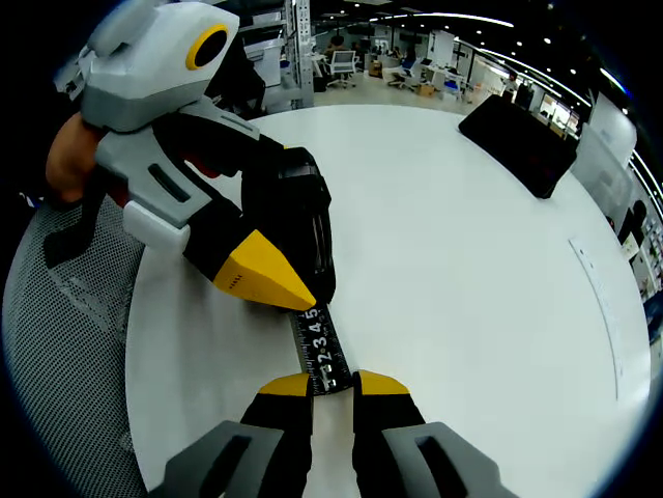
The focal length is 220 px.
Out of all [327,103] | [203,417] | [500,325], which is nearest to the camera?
[203,417]

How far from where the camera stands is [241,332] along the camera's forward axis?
0.146m

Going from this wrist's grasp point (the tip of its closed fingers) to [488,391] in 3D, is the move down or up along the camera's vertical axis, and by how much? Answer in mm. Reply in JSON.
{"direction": "down", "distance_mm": 31}

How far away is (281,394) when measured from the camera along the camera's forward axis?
0.076 meters

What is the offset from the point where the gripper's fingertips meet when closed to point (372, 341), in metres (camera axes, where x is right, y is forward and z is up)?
(0.021, 0.010, 0.011)

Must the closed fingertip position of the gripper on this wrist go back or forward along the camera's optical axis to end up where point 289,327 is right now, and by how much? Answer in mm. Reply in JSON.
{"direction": "forward", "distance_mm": 23}

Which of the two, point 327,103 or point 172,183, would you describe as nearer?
point 172,183

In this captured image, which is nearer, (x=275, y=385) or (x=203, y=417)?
(x=275, y=385)

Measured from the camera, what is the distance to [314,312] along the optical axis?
4.97 inches

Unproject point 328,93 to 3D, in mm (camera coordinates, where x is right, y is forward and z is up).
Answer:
(-80, 2601, 2568)

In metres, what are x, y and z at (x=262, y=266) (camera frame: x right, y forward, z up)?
(-0.033, 0.097, -0.001)

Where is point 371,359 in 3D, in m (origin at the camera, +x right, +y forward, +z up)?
(0.024, 0.129, -0.061)

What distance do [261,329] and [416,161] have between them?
0.257m

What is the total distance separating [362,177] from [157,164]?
19.2 cm

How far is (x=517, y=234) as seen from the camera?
0.184 meters

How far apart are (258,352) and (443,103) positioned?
4.211m

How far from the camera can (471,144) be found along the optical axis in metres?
0.298

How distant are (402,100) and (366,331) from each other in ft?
11.741

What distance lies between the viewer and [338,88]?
2814mm

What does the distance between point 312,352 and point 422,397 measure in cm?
7.8

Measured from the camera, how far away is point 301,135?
11.89 inches

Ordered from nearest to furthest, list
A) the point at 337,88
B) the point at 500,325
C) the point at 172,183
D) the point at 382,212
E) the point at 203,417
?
the point at 172,183
the point at 203,417
the point at 500,325
the point at 382,212
the point at 337,88

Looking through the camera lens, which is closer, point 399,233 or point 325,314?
point 325,314

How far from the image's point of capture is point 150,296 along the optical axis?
0.527 ft

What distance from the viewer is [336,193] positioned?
0.206 meters

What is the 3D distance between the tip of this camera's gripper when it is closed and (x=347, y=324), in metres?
0.028

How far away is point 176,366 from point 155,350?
31 mm
